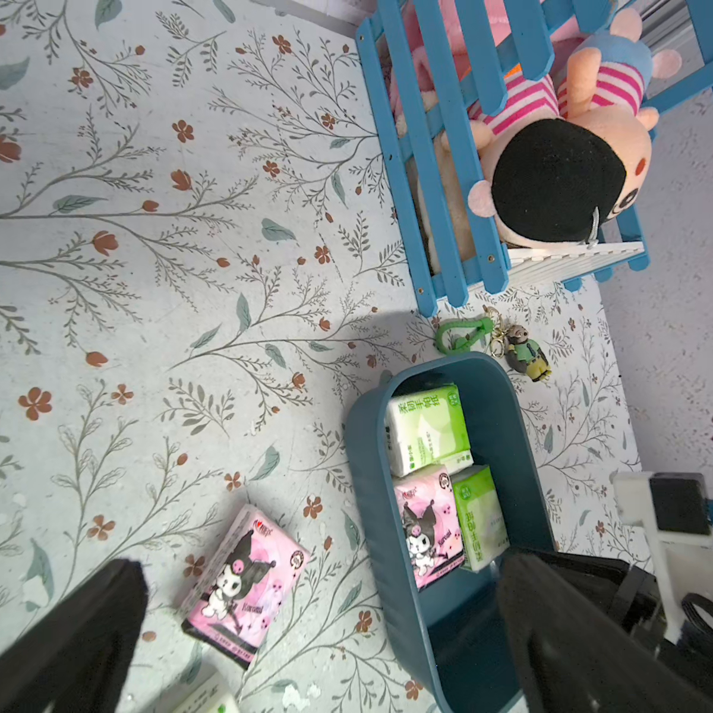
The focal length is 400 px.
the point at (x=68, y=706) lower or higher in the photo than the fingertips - lower
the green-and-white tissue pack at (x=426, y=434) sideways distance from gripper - 7.2 cm right
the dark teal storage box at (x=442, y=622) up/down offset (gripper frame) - 27.5 cm down
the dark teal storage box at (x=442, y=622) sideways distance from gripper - 9.8 cm right
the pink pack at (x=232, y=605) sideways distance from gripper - 6.2 cm left
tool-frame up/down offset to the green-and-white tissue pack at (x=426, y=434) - 10.4 cm down
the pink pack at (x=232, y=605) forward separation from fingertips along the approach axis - 9.2 cm
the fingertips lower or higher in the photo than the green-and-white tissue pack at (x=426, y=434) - lower
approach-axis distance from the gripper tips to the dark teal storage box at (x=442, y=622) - 15.4 cm
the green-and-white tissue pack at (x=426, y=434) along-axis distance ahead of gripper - 18.7 cm
